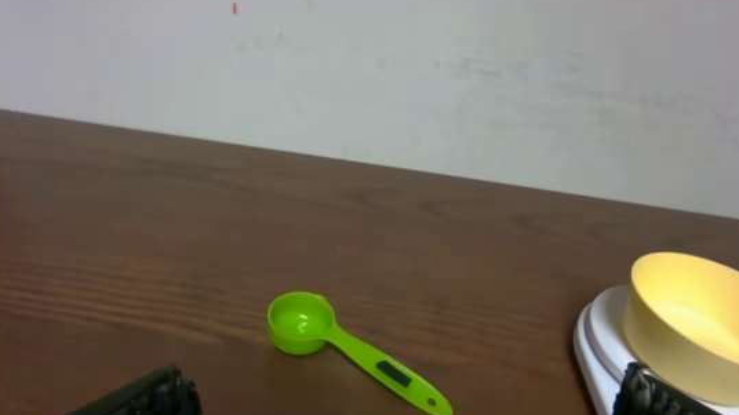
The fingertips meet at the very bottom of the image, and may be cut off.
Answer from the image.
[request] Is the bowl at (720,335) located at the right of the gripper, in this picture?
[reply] Yes.
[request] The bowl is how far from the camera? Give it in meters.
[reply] 0.330 meters.
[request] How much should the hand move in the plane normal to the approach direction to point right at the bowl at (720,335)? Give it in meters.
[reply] 0.231 meters to the right, 0.137 meters down.
